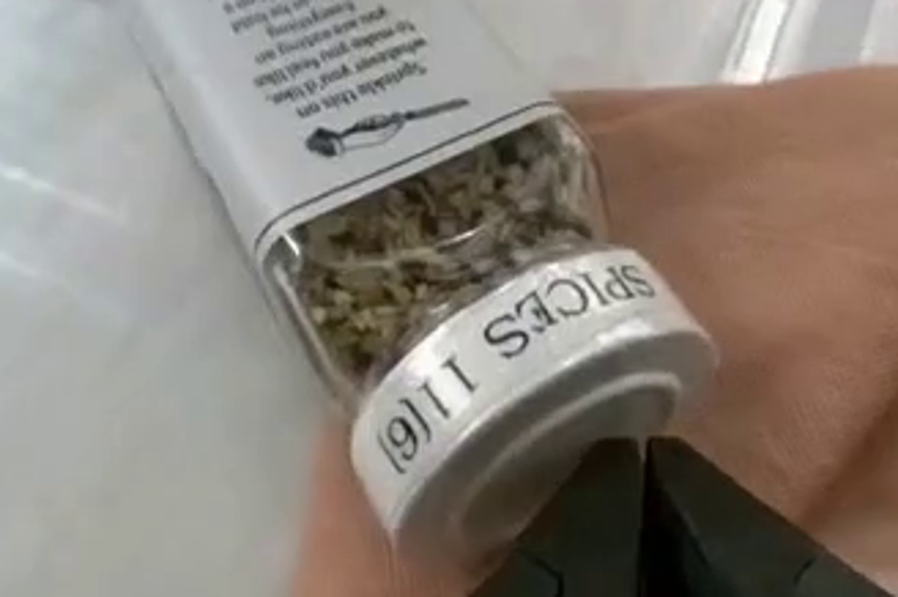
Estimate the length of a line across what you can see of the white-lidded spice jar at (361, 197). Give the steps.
Real span ≈ 4.1 cm
Edge pixels: (249, 255), (551, 101)
Apparent span = sqrt((551 - 249)^2 + (255 - 101)^2) = 339 px
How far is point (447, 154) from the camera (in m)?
0.105
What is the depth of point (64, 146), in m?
0.161
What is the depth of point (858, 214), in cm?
13.9
